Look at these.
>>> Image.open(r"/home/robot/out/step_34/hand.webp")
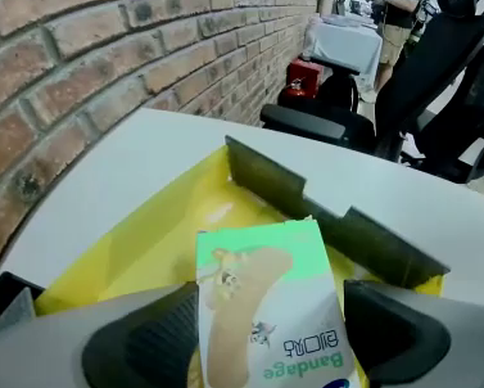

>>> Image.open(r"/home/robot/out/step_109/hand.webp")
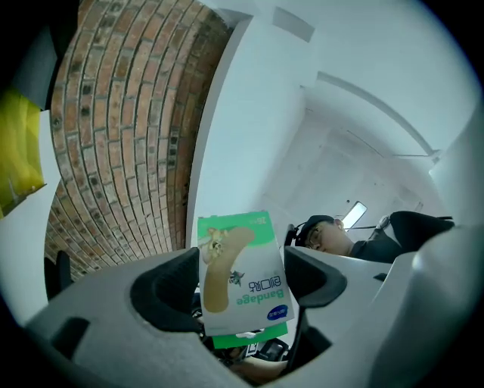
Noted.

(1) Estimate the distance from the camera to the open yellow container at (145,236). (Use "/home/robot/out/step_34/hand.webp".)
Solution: 6.0 in
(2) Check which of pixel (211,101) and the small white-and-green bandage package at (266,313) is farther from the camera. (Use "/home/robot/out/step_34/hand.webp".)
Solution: pixel (211,101)
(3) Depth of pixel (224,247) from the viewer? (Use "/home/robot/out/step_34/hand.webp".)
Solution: 3.9 in
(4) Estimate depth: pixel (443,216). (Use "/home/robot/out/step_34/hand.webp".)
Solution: 6.0 in
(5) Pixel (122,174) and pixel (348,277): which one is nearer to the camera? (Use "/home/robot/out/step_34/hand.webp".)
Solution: pixel (348,277)
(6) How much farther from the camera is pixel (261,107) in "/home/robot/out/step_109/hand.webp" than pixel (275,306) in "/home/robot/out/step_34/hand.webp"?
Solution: 24.7 in
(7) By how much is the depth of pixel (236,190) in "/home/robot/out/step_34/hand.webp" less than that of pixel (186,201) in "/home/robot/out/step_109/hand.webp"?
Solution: 27.6 in
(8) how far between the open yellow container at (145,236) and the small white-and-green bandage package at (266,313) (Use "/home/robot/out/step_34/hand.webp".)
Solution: 4.5 in
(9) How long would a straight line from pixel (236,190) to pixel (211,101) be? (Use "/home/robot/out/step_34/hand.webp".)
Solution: 16.1 in
